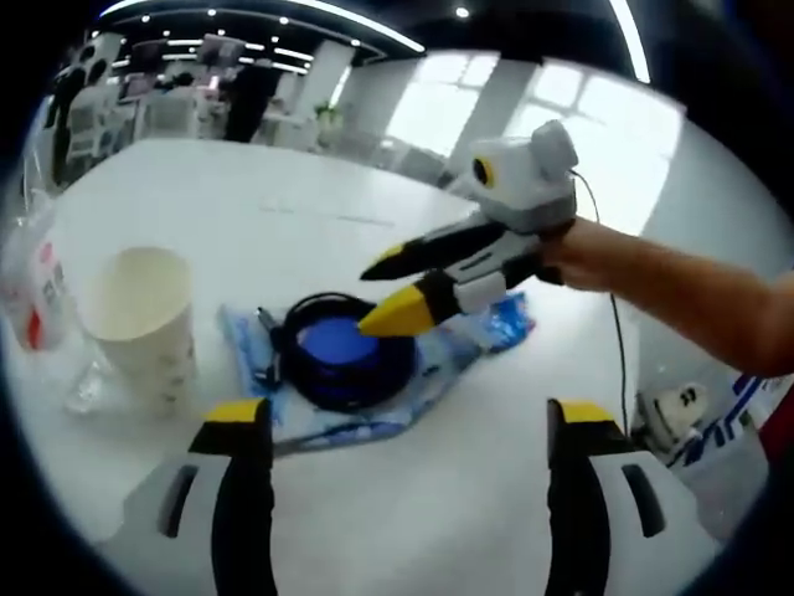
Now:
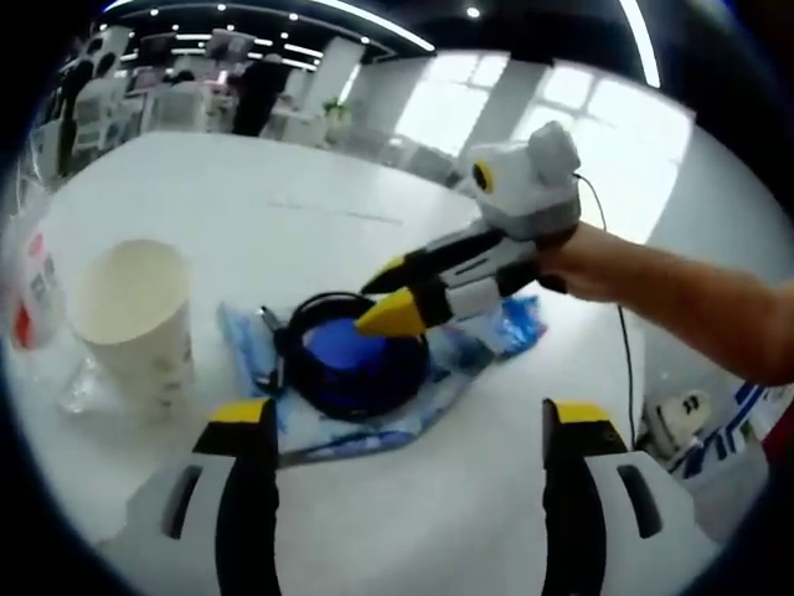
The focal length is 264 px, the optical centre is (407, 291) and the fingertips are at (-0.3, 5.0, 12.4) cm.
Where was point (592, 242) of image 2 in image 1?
[588, 234]
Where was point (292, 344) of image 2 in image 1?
[288, 342]
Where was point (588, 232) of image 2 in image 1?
[584, 226]
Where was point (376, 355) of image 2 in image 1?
[368, 352]
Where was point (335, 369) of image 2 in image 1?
[328, 365]
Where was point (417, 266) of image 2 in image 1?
[415, 255]
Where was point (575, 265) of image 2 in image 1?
[573, 256]
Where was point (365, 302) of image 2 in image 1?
[357, 302]
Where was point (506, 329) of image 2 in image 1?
[494, 325]
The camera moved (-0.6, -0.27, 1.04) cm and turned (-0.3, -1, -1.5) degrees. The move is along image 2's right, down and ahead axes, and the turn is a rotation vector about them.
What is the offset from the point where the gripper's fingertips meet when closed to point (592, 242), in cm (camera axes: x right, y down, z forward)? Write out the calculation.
Match in image 1: (588, 234)
Lens distortion: too large to triangulate
Depth ≈ 14.7 cm
Right of the camera ≈ 12.8 cm
Down from the camera ≈ -3.4 cm
Offset = (right, down, depth) - fingertips = (12.8, -3.4, 14.7) - (-0.3, 5.0, 12.4) = (13.1, -8.4, 2.3) cm
Between the fingers? no
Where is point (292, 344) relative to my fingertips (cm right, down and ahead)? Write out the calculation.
Match in image 1: (288, 342)
Lens distortion: small
Without the rotation = (288, 342) rotated by (0.3, 1, 1.5) degrees = (292, 337)
Parallax in y = 337 - 344 = -7 px, too small to triangulate
Depth ≈ 15.3 cm
Right of the camera ≈ -7.3 cm
Down from the camera ≈ 3.3 cm
Offset = (right, down, depth) - fingertips = (-7.3, 3.3, 15.3) - (-0.3, 5.0, 12.4) = (-7.0, -1.7, 2.9) cm
Between the fingers? no
